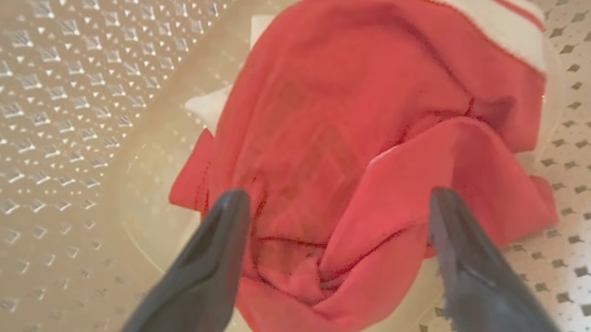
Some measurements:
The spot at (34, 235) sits 20.5 cm from the camera.
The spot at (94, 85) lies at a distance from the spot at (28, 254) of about 7.4 cm.
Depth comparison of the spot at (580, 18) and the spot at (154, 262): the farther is the spot at (154, 262).
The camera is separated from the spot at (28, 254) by 20.0 cm.
